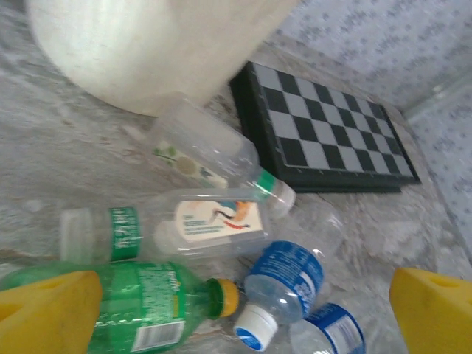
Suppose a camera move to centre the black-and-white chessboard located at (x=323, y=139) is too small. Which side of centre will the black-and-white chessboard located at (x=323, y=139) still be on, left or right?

Right

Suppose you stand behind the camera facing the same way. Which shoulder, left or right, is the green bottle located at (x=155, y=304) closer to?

Left

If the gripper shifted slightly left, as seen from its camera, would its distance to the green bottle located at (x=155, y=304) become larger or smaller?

Smaller

